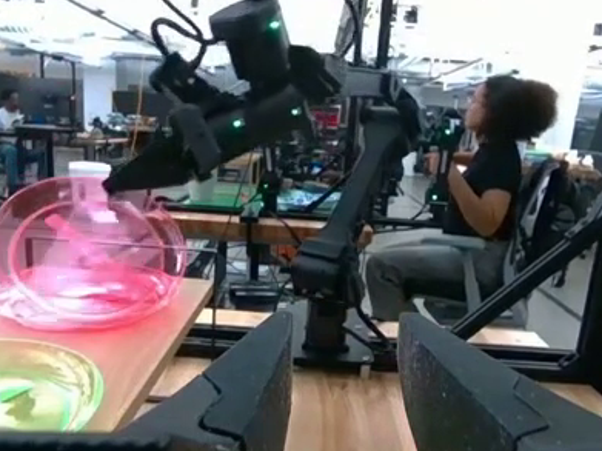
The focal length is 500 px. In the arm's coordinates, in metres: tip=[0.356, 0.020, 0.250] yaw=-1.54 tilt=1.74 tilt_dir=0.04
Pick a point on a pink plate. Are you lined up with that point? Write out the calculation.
Pink plate: at (42, 302)
Spot straight below the gripper: below the picture
Offset right in the picture ≈ -0.231 m
Offset up in the picture ≈ 0.297 m
Picture right, in the arm's axes = (cos(yaw), sin(yaw)) = (cos(-1.54), sin(-1.54)) = (0.031, -1.000)
Picture up, in the arm's axes = (-sin(yaw), cos(yaw)) = (1.000, 0.031)
Move = offset right × picture right + offset up × picture up = -0.231 × (0.031, -1.000) + 0.297 × (1.000, 0.031) = (0.290, 0.240) m
New position = tip + move = (0.356, 0.020) + (0.290, 0.240) = (0.646, 0.260) m
Length of the move = √(0.290² + 0.240²) = 0.376 m
Lined up (within 0.02 m)? 0.376 ≥ 0.02, so no
